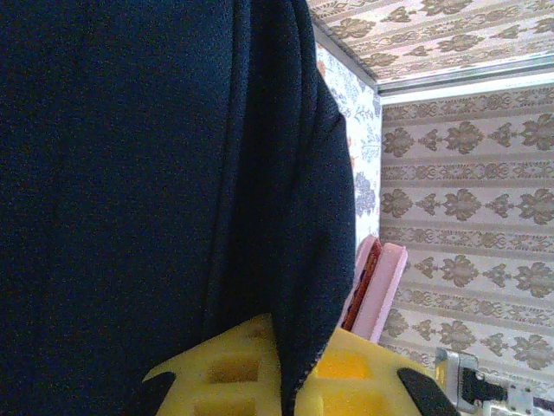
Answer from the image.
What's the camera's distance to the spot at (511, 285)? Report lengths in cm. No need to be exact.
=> 67 cm
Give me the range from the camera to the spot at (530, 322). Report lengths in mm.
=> 651 mm
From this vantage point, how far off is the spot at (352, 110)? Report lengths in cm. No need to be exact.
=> 59 cm
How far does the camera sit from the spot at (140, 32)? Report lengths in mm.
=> 83 mm
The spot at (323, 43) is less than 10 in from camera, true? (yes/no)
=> no
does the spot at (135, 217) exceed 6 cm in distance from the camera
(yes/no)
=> yes
